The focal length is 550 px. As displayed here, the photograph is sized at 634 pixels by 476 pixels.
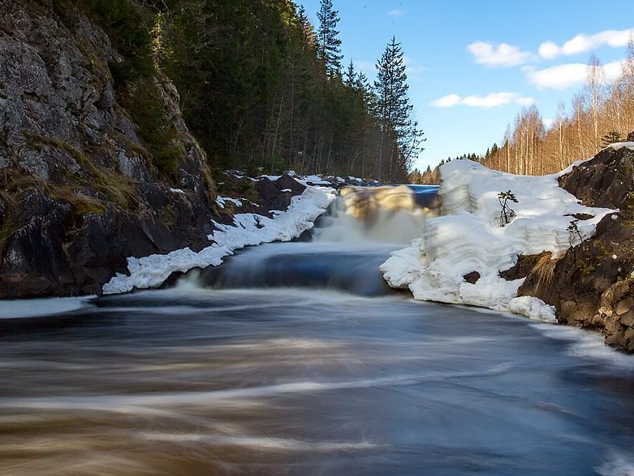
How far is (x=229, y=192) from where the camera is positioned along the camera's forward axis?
24199 mm

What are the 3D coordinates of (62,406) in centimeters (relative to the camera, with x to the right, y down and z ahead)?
(-271, 182, 656)

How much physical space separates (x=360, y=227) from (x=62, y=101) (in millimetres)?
13092

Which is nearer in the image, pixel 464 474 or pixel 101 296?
pixel 464 474

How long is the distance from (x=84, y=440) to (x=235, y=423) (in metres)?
1.40

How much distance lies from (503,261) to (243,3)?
19.2 m

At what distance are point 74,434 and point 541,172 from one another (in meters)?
54.6

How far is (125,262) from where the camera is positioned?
14.3 m

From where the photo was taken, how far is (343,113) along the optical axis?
170 feet

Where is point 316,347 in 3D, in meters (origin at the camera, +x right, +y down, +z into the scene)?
(0.03, 1.84, 9.54)

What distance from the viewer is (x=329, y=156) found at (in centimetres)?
5300

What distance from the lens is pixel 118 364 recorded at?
8.52 metres

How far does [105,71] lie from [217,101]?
853cm

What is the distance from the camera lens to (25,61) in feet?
46.6

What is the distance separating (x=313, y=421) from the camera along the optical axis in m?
6.21

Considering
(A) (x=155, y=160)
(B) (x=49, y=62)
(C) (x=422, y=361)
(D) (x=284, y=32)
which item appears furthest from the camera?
(D) (x=284, y=32)

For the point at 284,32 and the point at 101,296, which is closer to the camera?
the point at 101,296

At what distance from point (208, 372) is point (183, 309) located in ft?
16.0

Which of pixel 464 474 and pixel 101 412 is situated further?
pixel 101 412

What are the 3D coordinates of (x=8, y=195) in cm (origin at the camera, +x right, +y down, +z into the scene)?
(-623, -91, 1234)

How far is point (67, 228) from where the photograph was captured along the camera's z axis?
1286 cm

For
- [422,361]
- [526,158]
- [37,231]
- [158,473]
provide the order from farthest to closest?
[526,158]
[37,231]
[422,361]
[158,473]

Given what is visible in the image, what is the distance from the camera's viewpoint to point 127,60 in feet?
57.9
